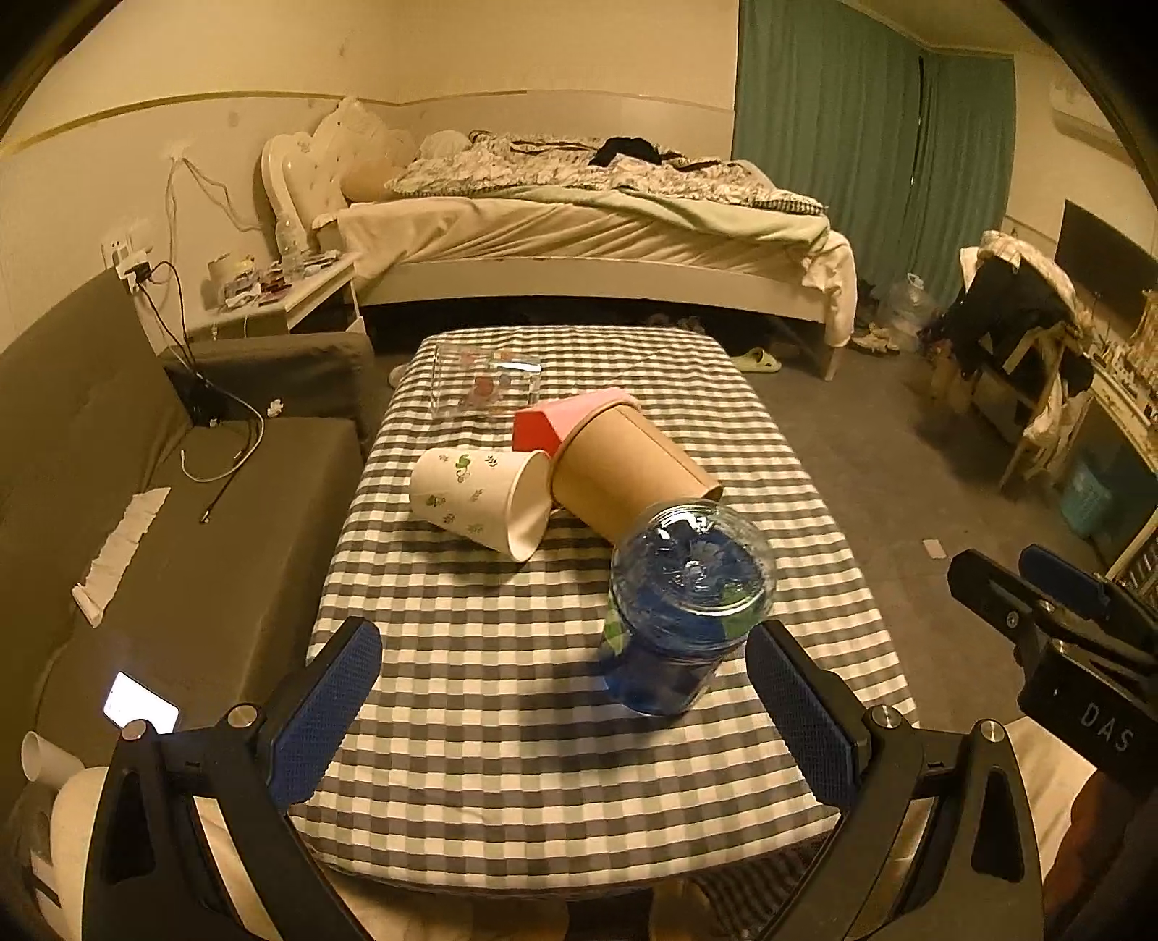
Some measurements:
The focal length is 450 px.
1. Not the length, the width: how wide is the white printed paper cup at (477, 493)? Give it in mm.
It measures about 61 millimeters.
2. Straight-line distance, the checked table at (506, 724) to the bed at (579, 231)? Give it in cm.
It comes to 141.9 centimeters.
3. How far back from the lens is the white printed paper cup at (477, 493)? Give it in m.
About 0.266 meters from the camera.
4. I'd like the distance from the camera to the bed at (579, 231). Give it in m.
It's roughly 1.252 meters from the lens.
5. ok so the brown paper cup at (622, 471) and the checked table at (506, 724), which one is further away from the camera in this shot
The brown paper cup is deeper.
